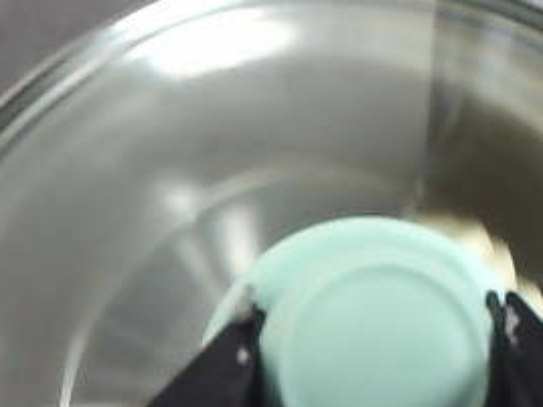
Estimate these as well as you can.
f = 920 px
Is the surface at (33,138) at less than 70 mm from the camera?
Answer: no
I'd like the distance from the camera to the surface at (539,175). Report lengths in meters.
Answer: 0.176 m
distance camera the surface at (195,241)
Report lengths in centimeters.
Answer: 18.9 cm
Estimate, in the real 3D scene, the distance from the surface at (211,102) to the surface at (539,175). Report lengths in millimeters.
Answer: 66 mm
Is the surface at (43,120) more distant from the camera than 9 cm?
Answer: yes
